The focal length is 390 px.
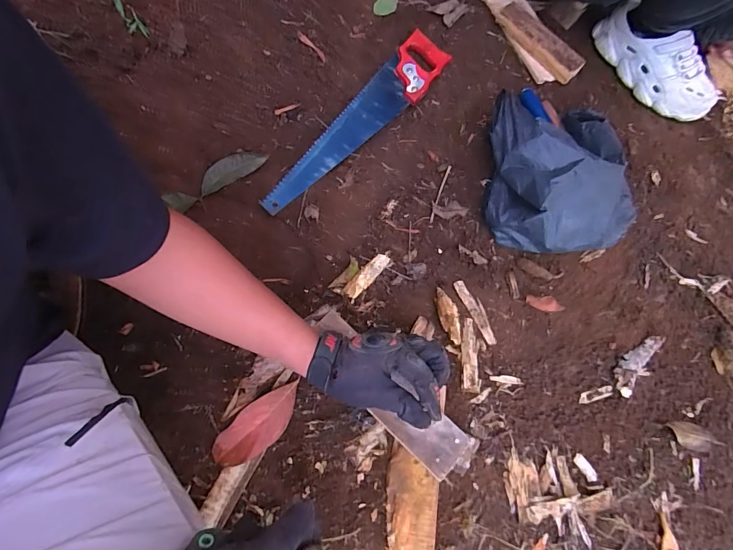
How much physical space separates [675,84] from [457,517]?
837 mm

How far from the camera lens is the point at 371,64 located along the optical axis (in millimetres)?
712

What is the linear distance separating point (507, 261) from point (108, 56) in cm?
66.3

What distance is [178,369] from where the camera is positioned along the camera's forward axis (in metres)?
0.506

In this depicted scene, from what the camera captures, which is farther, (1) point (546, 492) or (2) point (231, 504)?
(1) point (546, 492)

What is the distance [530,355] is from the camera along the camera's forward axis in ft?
1.857

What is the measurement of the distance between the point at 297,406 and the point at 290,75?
0.540 m

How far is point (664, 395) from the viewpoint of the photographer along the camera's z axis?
1.986 ft

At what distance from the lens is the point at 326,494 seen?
0.472 metres

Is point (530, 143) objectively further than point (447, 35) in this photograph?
No

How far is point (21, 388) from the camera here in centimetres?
36.3

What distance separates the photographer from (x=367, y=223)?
61.5 cm

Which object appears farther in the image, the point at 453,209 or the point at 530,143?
the point at 453,209

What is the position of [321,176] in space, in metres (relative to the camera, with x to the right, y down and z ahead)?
(-0.073, -0.157, 0.627)

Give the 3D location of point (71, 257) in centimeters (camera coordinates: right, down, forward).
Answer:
(-23.2, -1.4, 30.8)

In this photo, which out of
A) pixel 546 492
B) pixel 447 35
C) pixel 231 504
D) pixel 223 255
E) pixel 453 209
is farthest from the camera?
pixel 447 35

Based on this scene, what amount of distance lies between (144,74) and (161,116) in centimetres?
6.6

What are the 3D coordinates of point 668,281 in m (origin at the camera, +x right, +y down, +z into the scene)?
(0.512, 0.010, 0.665)

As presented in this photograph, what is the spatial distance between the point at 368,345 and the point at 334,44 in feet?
1.873

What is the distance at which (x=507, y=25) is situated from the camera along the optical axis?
29.58 inches

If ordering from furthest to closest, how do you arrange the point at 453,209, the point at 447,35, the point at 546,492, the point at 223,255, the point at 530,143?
the point at 447,35 > the point at 453,209 > the point at 530,143 > the point at 546,492 > the point at 223,255

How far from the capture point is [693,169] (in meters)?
0.743

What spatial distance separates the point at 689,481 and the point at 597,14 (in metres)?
0.863
